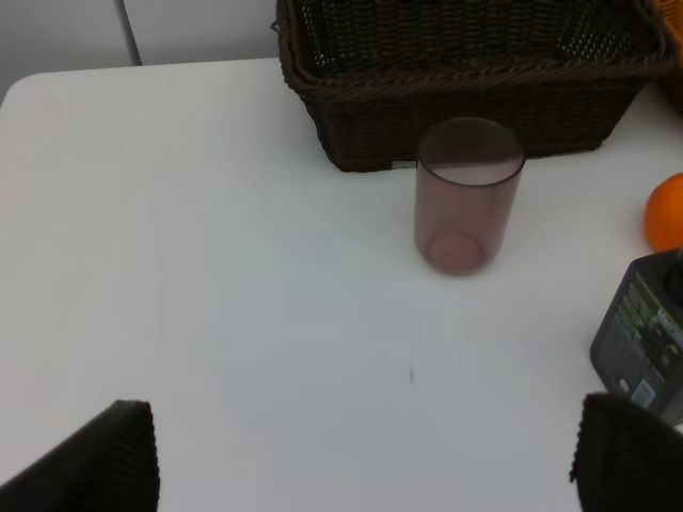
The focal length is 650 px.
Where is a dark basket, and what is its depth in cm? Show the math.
Location: (470, 76)
Edges: (288, 86), (644, 86)
Size in the image = 644 - 288 = 356 px
Real size ~ 26.8 cm
Depth = focal length * real size / size in the image = 650 * 26.8 / 356 = 48.9 cm
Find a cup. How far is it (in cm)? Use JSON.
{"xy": [467, 197], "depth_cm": 40.8}
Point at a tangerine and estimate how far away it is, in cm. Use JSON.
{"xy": [666, 210], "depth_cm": 47.2}
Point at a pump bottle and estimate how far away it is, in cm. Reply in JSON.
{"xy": [645, 348], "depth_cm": 36.4}
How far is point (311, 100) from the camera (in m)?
0.481
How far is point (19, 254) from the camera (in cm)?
50.8
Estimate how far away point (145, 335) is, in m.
0.455
